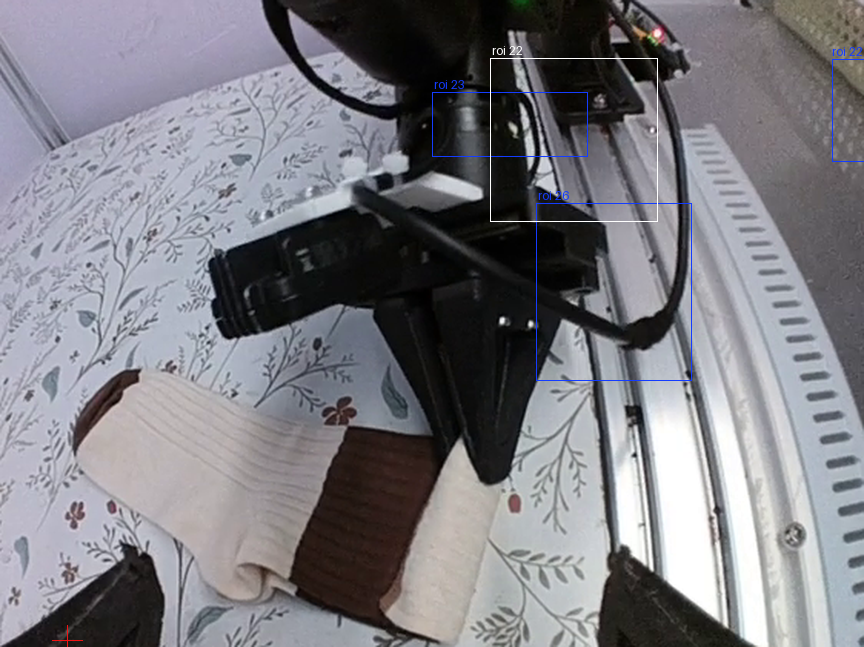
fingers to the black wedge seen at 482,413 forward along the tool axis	0.092 m
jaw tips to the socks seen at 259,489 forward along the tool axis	0.118 m
